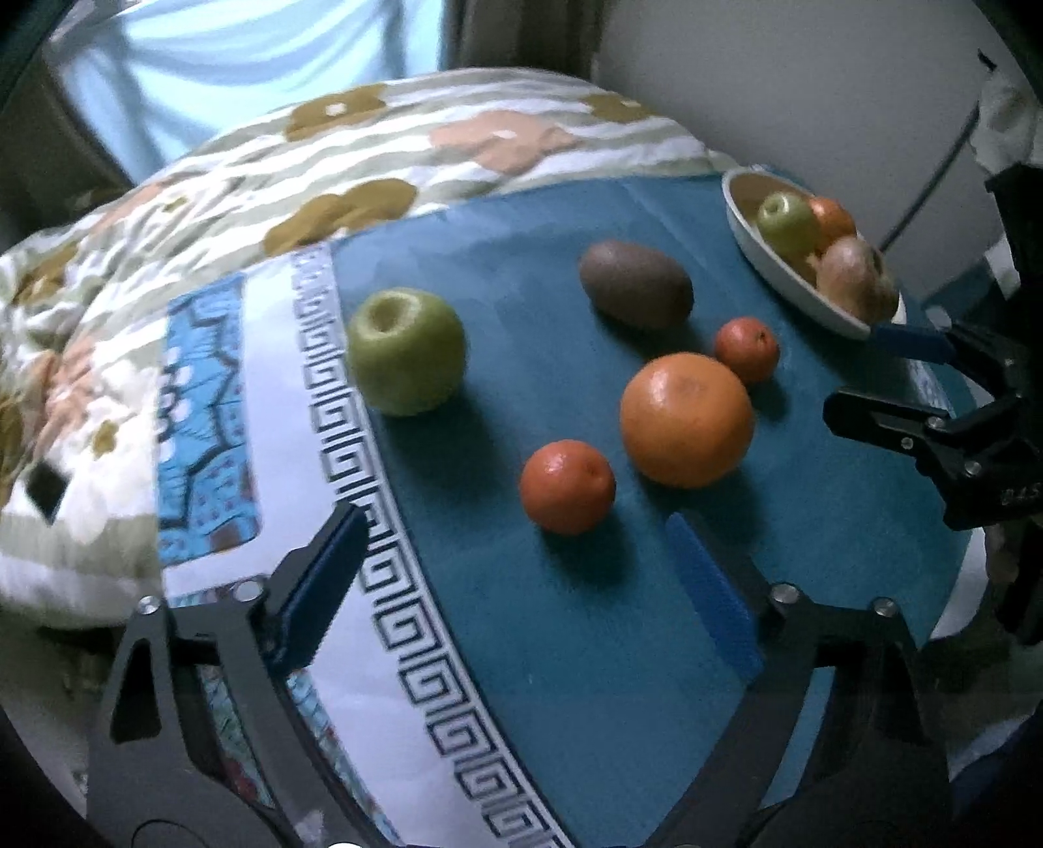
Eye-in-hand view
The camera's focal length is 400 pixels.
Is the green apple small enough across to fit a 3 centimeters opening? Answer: nope
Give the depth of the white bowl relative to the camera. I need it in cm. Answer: 21.1 centimeters
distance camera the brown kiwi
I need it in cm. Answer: 18.7 centimeters
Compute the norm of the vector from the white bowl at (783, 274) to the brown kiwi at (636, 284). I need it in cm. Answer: 12.0 centimeters
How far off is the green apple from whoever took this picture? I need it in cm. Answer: 14.3 centimeters
